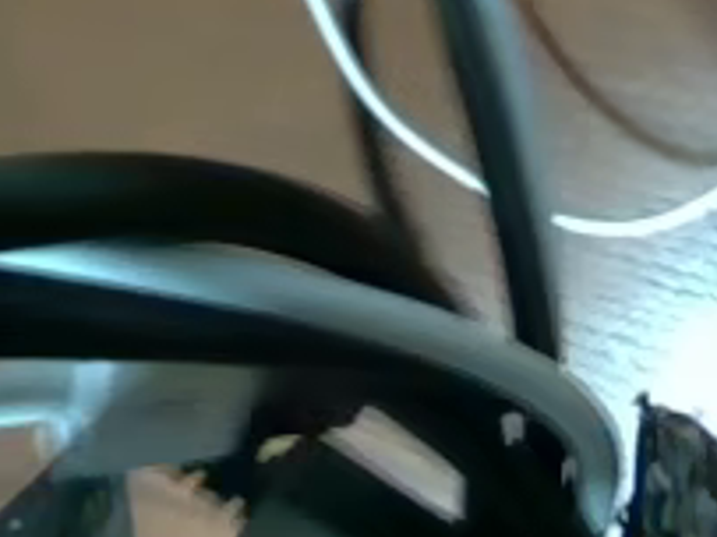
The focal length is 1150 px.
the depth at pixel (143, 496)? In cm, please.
37.8 centimeters
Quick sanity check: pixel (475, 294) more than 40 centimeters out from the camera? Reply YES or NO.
NO
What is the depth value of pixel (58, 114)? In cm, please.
35.5 centimeters
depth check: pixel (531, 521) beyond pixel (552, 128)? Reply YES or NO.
NO
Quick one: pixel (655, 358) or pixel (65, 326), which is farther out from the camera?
pixel (655, 358)
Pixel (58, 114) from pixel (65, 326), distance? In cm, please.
27.8 centimeters
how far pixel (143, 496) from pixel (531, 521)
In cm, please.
26.6 centimeters
